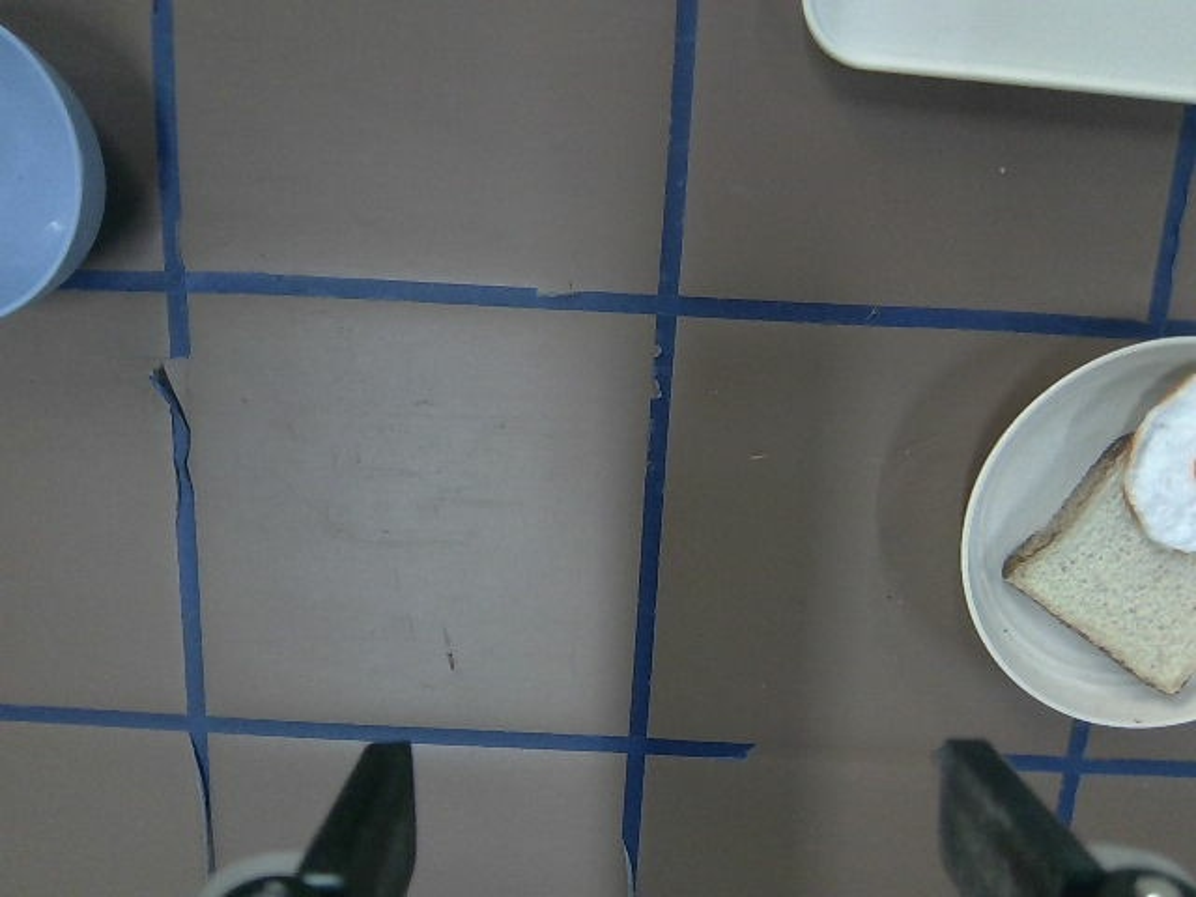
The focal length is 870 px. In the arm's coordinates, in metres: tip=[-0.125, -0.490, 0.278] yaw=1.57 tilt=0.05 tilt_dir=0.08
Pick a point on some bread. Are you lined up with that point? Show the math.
Bread: at (1124, 589)
Going straight down, the gripper lands at: (628, 472)
Offset right in the picture ≈ 0.245 m
Offset up in the picture ≈ -0.061 m
Picture right, in the arm's axes = (cos(yaw), sin(yaw)) = (cos(1.57), sin(1.57)) = (0.001, 1.000)
Picture up, in the arm's axes = (-sin(yaw), cos(yaw)) = (-1.000, 0.001)
Move = offset right × picture right + offset up × picture up = 0.245 × (0.001, 1.000) + (-0.061) × (-1.000, 0.001) = (0.061, 0.245) m
New position = tip + move = (-0.125, -0.490) + (0.061, 0.245) = (-0.064, -0.245) m
Distance to move = √(0.061² + 0.245²) = 0.252 m
Lined up (within 0.02 m)? 0.252 ≥ 0.02, so no
